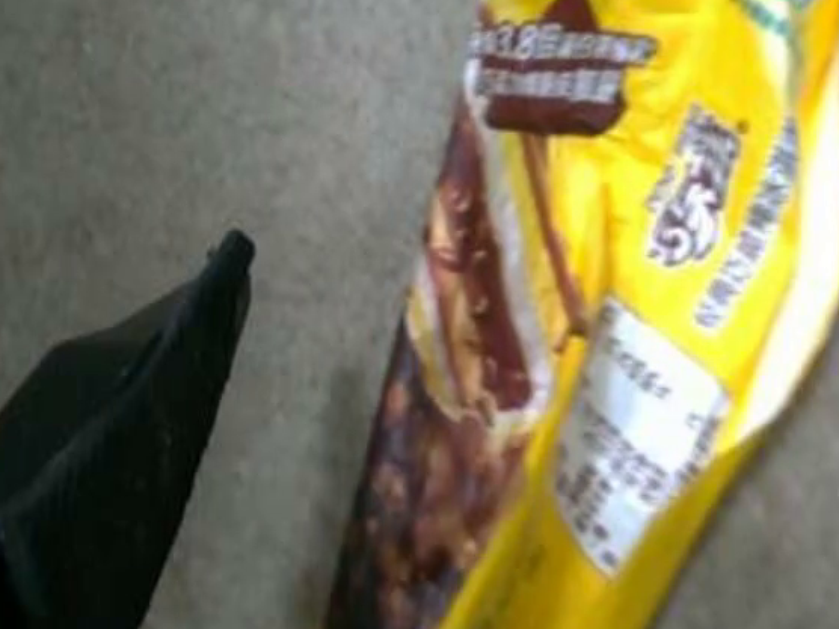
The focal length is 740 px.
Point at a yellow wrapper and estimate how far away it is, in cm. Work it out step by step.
Pixel: (630, 278)
Opposite edges: (429, 220), (830, 321)
Apparent span = √((830 − 429)² + (321 − 220)²) = 414 px
Physical span ≈ 7.4 cm
Distance = focal length × physical span ÷ apparent span = 740 × 7.4 ÷ 414 = 13.2 cm
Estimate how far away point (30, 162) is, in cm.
17.7
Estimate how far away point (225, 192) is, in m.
0.17
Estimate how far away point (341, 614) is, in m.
0.13
